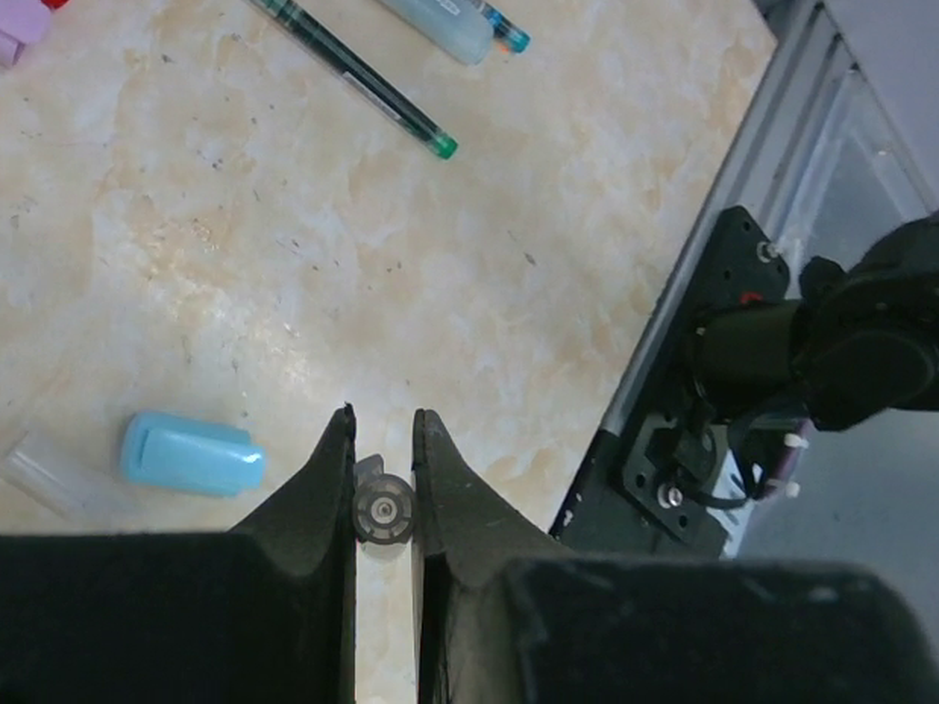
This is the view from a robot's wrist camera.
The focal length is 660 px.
Q1. 1 centimetre wide hole, the light blue cap located at column 185, row 454 pass or not
True or false?
A1. false

Q2. What is the direct line distance between the green pen located at column 316, row 29 and the light blue cap located at column 185, row 454?
A2. 17.2 centimetres

Q3. So how long's the light blue cap located at column 185, row 454?
A3. 4.6 centimetres

